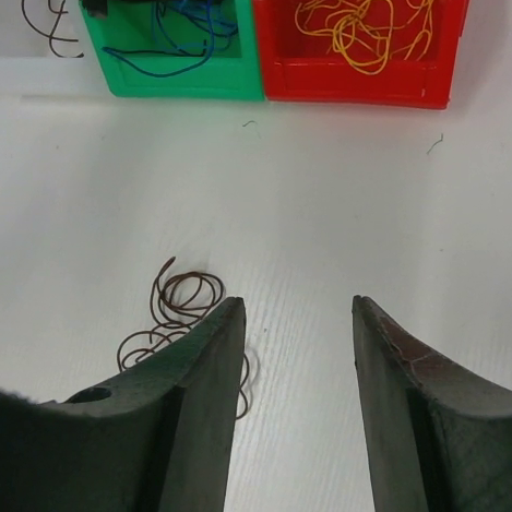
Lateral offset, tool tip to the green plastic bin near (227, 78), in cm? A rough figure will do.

5 cm left

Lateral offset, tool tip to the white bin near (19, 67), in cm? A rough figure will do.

22 cm left

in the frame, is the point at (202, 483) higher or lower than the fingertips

lower

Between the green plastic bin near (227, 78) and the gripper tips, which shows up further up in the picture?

the green plastic bin near (227, 78)

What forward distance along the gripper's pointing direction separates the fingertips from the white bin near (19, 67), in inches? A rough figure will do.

10 in

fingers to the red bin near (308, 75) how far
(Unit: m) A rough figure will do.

0.20 m

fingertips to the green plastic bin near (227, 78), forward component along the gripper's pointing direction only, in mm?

210 mm

